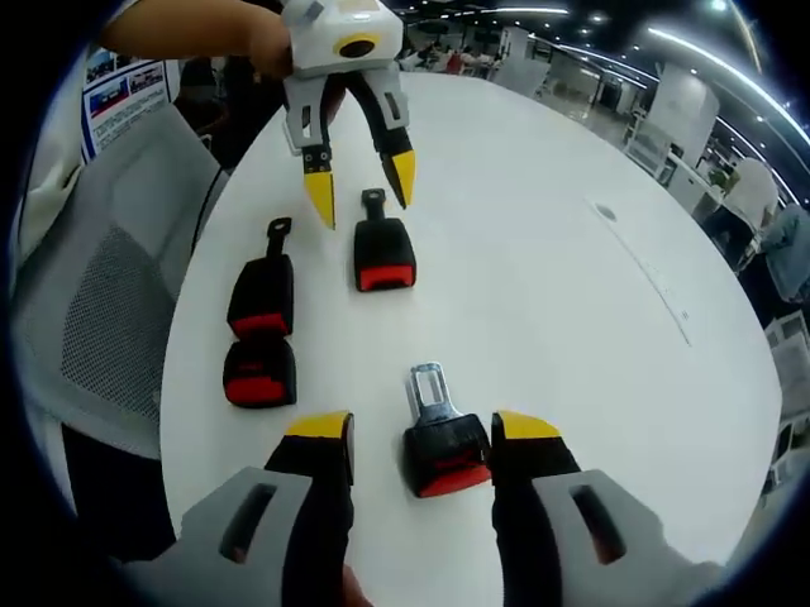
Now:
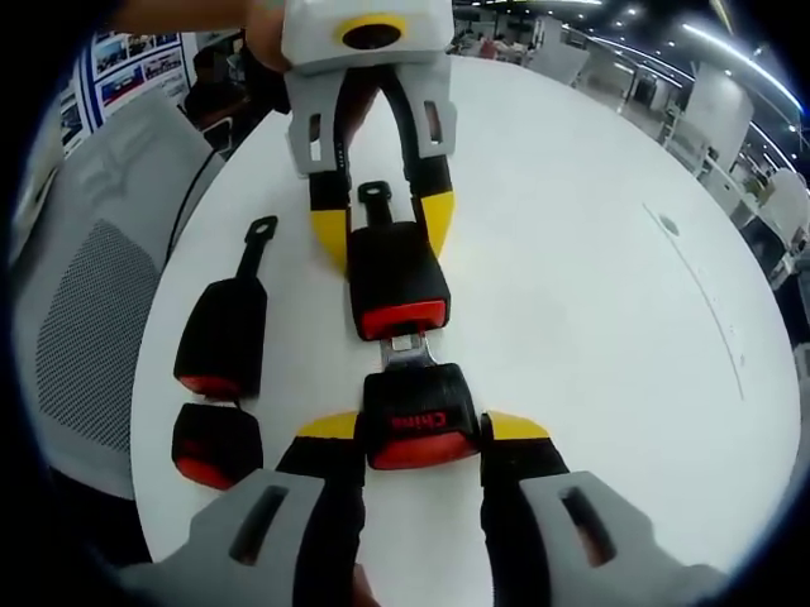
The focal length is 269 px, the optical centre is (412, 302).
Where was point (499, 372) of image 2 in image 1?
[462, 313]
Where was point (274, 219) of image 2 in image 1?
[288, 219]
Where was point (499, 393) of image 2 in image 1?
[463, 327]
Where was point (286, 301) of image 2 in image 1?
[307, 275]
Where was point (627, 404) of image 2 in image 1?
[567, 340]
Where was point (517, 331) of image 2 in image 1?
[473, 289]
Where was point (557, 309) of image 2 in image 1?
[504, 275]
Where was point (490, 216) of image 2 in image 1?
[453, 215]
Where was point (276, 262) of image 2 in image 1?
[295, 249]
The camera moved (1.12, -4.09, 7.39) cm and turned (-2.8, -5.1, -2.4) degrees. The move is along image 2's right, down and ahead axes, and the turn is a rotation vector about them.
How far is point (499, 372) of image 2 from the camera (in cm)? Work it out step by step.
In image 1: (462, 313)
Lens distortion: small
With the camera's turn undone = (462, 313) rotated by (2.8, 5.1, 2.4) degrees = (487, 303)
Shift in y = 303 - 372 = -69 px
Pixels from centre = 303 - 302 = 1 px
Depth = (focal length * move down - pixels from centre * move ahead) / shift = (269 * (-4.09) - 1 * 7.39) / (-69) = (-1100.21 - 7.39) / (-69) = -1107.6 / (-69) = 16.1 cm
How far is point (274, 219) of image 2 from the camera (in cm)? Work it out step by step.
In image 1: (288, 219)
Lens distortion: too large to triangulate
Depth by eye ≈ 21.4 cm
